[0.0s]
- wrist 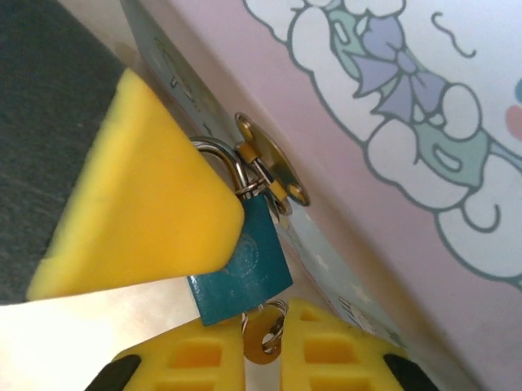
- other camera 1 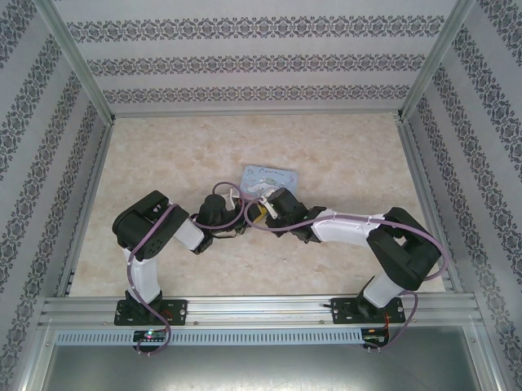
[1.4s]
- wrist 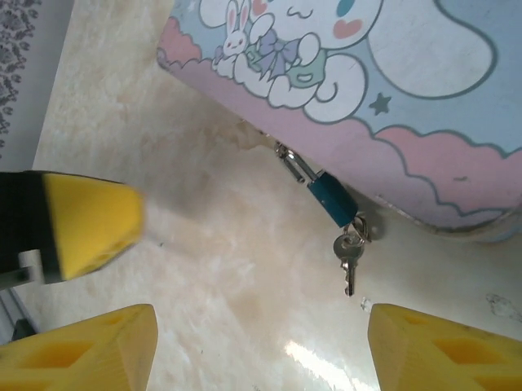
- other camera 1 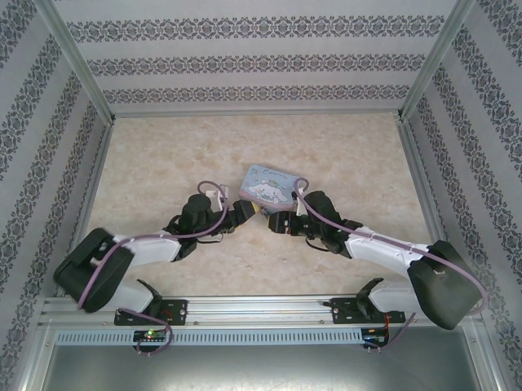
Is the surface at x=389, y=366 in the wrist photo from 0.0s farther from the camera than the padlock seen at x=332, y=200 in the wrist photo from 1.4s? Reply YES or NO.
NO.

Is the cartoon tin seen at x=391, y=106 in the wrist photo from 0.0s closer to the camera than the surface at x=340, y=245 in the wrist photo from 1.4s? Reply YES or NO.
YES.

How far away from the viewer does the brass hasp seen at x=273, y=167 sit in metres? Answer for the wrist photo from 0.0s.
0.07 m.

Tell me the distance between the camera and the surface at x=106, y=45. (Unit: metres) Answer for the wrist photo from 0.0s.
0.13 m.

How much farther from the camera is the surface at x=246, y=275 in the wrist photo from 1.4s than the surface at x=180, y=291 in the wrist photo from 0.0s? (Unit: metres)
0.08 m.

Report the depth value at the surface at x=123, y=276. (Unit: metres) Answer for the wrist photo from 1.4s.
0.30 m.

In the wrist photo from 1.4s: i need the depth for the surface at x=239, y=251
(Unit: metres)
0.21 m.

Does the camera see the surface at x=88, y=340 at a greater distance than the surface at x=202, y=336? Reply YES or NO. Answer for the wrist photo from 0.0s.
YES.

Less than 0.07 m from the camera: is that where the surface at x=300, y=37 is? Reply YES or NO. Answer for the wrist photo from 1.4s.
NO.

